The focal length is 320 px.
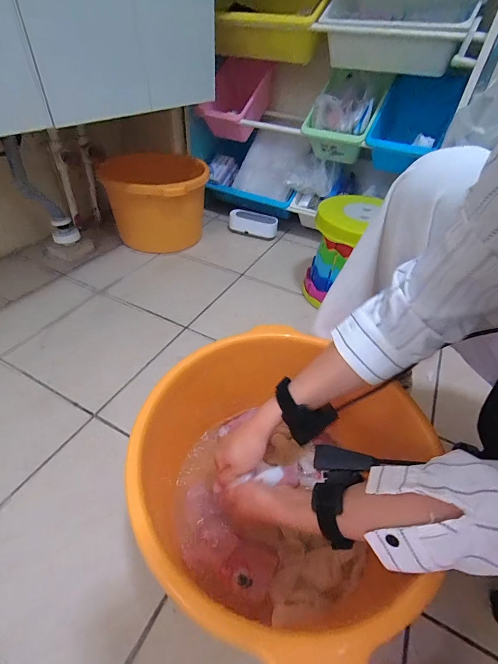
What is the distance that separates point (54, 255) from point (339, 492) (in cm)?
108.9

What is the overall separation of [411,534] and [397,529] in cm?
1.2

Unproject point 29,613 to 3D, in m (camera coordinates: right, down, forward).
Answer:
(-0.285, 0.365, 0.414)

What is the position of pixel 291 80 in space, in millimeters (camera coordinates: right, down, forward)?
(153, -898, 1136)

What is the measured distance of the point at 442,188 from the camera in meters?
0.319

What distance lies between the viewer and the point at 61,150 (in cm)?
99.2

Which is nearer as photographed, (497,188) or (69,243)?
(497,188)

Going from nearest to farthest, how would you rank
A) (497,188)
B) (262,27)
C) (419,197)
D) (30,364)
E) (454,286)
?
(497,188), (454,286), (419,197), (30,364), (262,27)

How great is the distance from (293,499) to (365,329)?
0.693ft

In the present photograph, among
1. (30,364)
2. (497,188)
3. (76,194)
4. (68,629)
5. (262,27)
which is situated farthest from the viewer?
(76,194)

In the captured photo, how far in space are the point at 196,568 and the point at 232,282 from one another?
761 mm

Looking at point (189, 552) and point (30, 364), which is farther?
point (30, 364)

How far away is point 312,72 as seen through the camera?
1.150 metres

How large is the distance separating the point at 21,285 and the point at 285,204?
90.7cm

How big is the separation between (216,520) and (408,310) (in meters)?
0.387

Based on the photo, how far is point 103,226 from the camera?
4.116ft

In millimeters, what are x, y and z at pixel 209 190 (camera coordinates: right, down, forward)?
(-160, -576, 1298)

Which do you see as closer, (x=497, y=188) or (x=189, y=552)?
(x=497, y=188)

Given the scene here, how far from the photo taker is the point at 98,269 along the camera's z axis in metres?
1.009

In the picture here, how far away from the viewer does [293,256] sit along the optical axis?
114.0 cm

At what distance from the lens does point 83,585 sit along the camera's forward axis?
0.438 meters

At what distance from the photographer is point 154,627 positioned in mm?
419

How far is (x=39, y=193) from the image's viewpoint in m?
1.008
